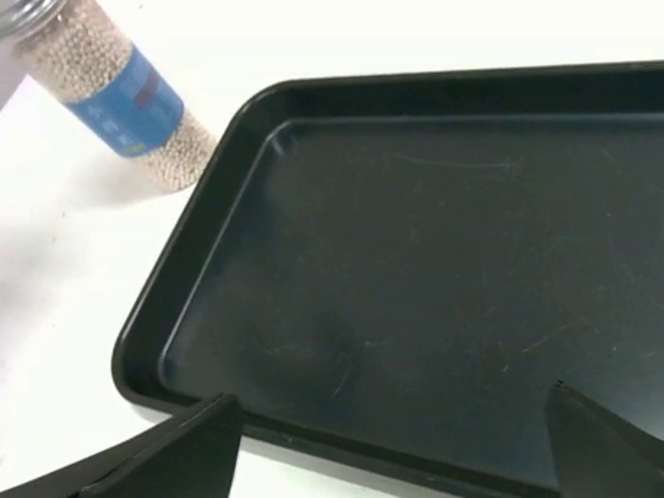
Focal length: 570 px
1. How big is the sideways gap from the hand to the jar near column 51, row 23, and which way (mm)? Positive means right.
-192
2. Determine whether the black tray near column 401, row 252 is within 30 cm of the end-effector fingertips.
yes
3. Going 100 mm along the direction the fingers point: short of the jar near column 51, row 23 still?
yes
